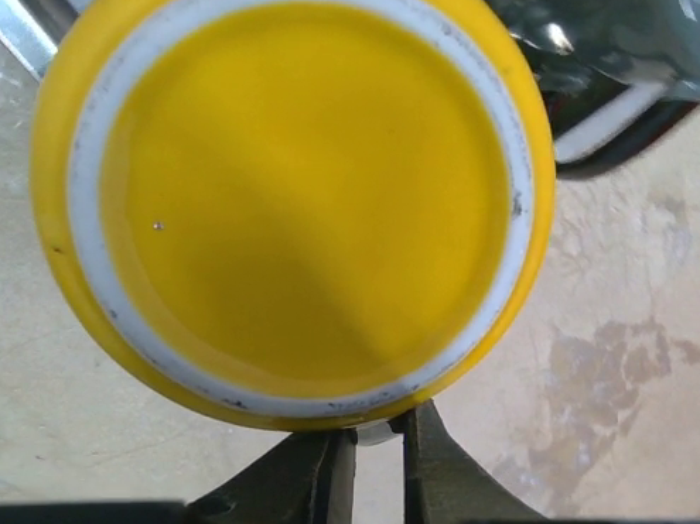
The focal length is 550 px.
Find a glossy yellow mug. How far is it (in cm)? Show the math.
Pixel: (293, 161)
Edge pixels: (33, 197), (552, 197)
Size in the image = 552 − 33 = 519 px
True size ≈ 7.7 cm
Distance = focal length × true size / size in the image = 550 × 7.7 / 519 = 8.2 cm
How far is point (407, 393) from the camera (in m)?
0.099
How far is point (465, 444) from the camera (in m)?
0.284
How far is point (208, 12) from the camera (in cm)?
6.9
